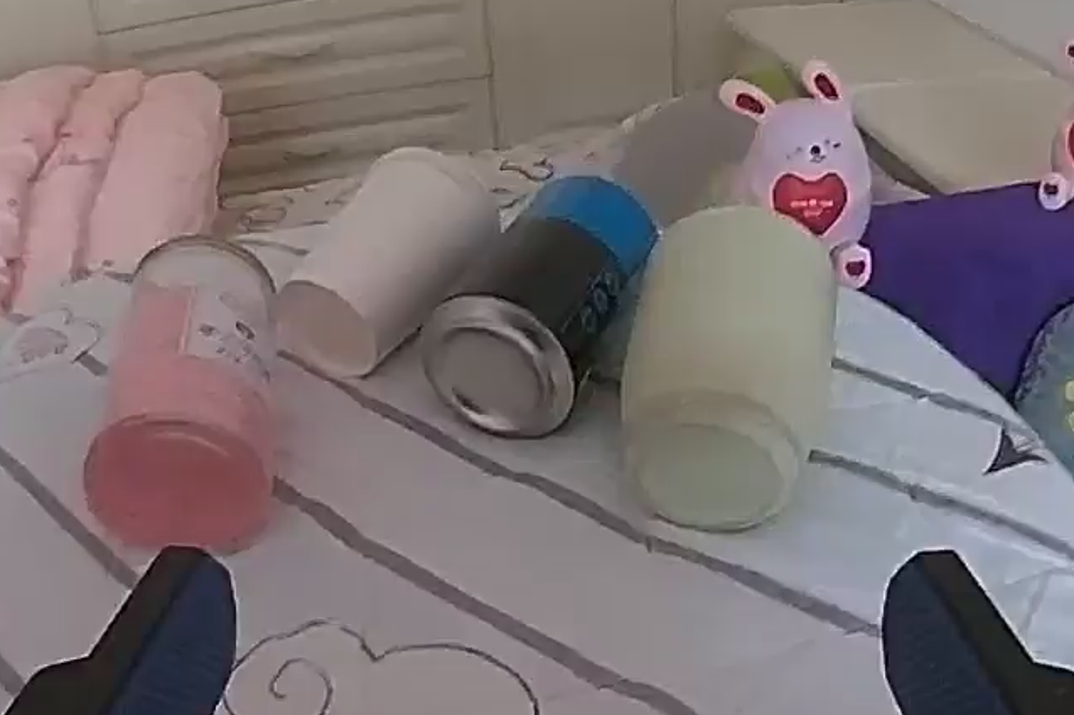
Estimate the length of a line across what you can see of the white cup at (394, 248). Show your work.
Real size: about 11.2 cm
Edge pixels: (298, 358), (466, 168)
Apparent size = sqrt((466 - 298)^2 + (358 - 168)^2) = 254 px
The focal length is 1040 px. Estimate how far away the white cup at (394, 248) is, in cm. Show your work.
Distance = focal length * real size / apparent size = 1040 * 11.2 / 254 = 45.9 cm
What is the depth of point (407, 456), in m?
0.392
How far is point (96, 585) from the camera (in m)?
0.333
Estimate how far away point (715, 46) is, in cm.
217.7
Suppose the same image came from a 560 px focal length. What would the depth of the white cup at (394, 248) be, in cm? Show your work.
Distance = focal length * real size / apparent size = 560 * 11.2 / 254 = 24.7 cm
